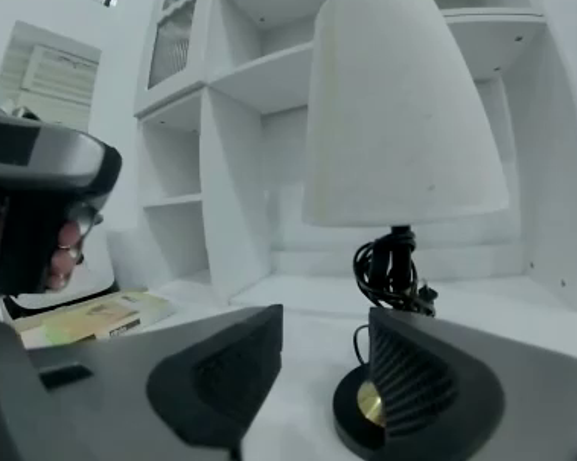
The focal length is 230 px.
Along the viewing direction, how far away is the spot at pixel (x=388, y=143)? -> 10.3 cm
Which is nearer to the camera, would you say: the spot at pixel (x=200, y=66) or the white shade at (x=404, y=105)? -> The white shade at (x=404, y=105)
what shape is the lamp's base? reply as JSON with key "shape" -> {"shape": "round"}
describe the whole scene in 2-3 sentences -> A table lamp with a white shade, a black stem with a cord wrapped around it and a round black base stands on a white surface in front of white shelves. Two gripper fingers reach in from the bottom of the view. At the left, a hand is partly visible by a dark and grey device, with a yellowish printed item on the surface below it.
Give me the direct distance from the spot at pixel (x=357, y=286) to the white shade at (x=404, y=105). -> 49.8 cm
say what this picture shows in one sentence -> A gripper's two dark-tipped fingers are positioned around the lower part of a table lamp with a white shade, in front of white shelving.
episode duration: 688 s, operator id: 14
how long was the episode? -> 688 s
